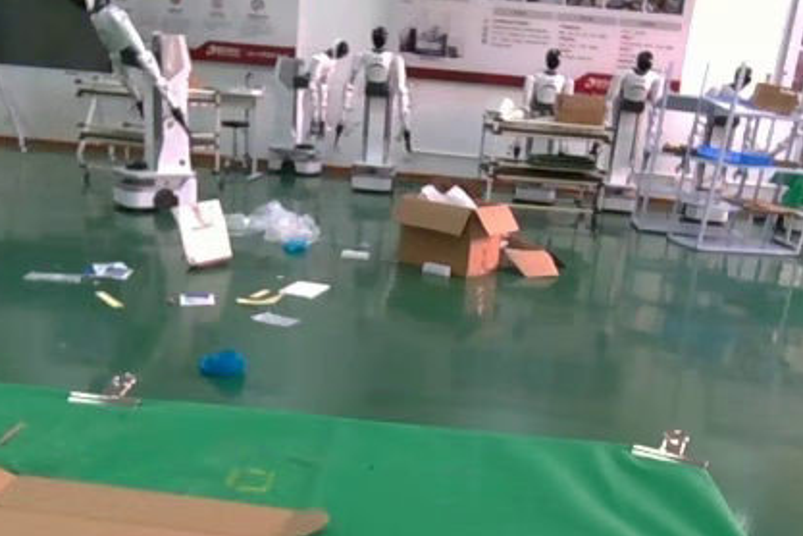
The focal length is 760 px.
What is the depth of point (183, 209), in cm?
412.2
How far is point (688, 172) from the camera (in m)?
6.197
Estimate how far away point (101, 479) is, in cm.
65.0
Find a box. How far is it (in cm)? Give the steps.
Pixel: (461, 238)
Edge pixels: (400, 231), (502, 243)
Apparent span = √((502 − 400)² + (243 − 231)²) = 103 px
Real span ≈ 60.8 cm
Distance = focal length × real span ÷ apparent span = 760 × 60.8 ÷ 103 = 448.6 cm
